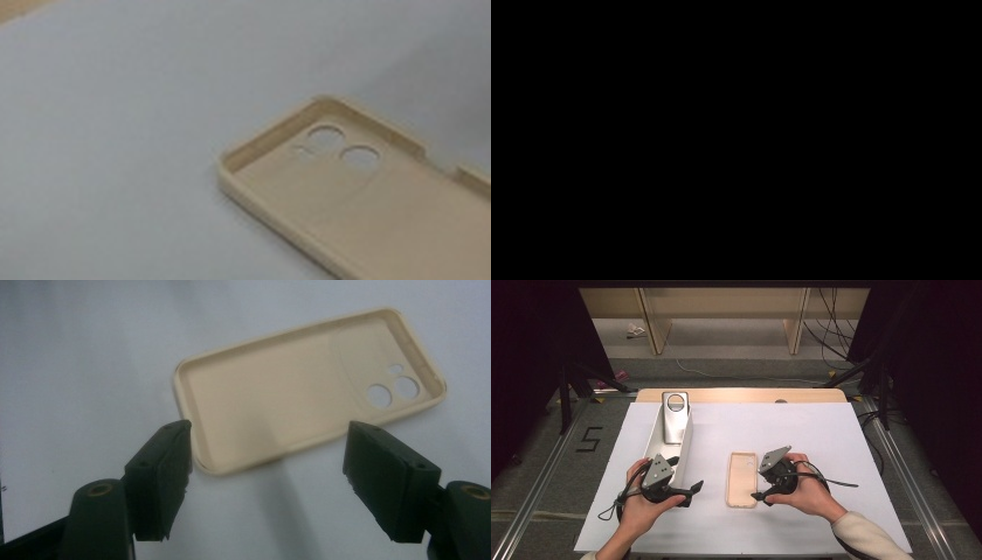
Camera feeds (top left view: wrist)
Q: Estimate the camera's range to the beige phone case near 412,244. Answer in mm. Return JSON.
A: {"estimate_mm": 253}
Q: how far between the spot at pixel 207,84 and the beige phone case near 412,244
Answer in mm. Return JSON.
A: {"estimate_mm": 152}
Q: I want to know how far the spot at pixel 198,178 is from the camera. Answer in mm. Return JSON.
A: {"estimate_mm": 290}
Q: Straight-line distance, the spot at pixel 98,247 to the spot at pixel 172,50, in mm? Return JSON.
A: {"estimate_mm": 162}
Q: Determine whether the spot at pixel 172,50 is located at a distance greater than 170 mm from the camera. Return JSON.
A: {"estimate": true}
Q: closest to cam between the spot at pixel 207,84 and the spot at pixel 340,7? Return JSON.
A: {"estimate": "spot at pixel 207,84"}
